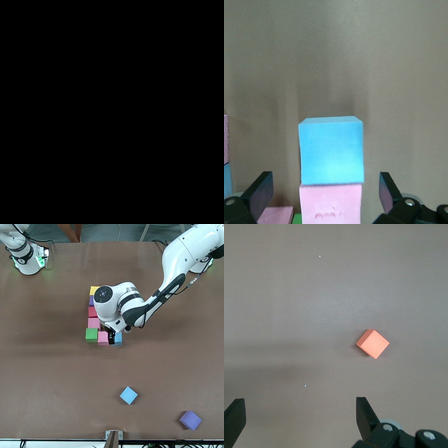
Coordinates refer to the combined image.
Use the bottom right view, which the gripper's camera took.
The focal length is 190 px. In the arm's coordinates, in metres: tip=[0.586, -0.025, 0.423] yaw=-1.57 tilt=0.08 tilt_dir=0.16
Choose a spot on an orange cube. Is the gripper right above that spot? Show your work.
Orange cube: at (372, 343)
Where the gripper would land: (310, 346)
Gap right in the picture ≈ 0.179 m
Gap up in the picture ≈ 0.012 m
Picture right, in the arm's axes = (cos(yaw), sin(yaw)) = (cos(-1.57), sin(-1.57)) = (0.001, -1.000)
Picture up, in the arm's axes = (-sin(yaw), cos(yaw)) = (1.000, 0.001)
Move = gap right × picture right + gap up × picture up = 0.179 × (0.001, -1.000) + 0.012 × (1.000, 0.001) = (0.012, -0.179) m
Goal = tip + move = (0.586, -0.025) + (0.012, -0.179) = (0.598, -0.204) m
Distance to move = √(0.012² + (-0.179)²) = 0.179 m
Lined up (within 0.02 m)? 0.179 ≥ 0.02, so no
